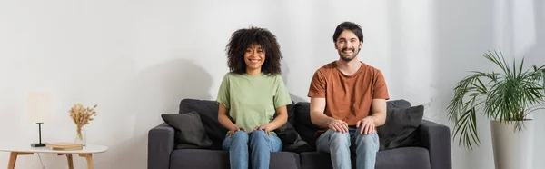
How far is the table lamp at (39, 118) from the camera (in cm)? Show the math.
Edge pixels: (38, 92), (38, 147)
True size ≈ 32.5 cm
Apparent size = 147 - 92 = 55 px
Focal length ≈ 630 px
Distance from the camera = focal length * true size / apparent size = 630 * 32.5 / 55 = 372.3 cm
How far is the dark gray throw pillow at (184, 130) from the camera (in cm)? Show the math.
Edge pixels: (161, 115), (212, 144)
True size ≈ 33.7 cm
Apparent size = sqrt((212 - 161)^2 + (144 - 115)^2) = 59 px
Distance from the camera = focal length * true size / apparent size = 630 * 33.7 / 59 = 359.8 cm
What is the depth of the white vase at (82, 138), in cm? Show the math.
Edge pixels: (84, 126), (84, 146)
True size ≈ 12.0 cm
Apparent size = 146 - 126 = 20 px
Distance from the camera = focal length * true size / apparent size = 630 * 12.0 / 20 = 378.0 cm
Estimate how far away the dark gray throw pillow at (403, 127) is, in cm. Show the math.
Edge pixels: (377, 128), (417, 128)
True size ≈ 23.0 cm
Apparent size = 417 - 377 = 40 px
Distance from the camera = focal length * true size / apparent size = 630 * 23.0 / 40 = 362.2 cm
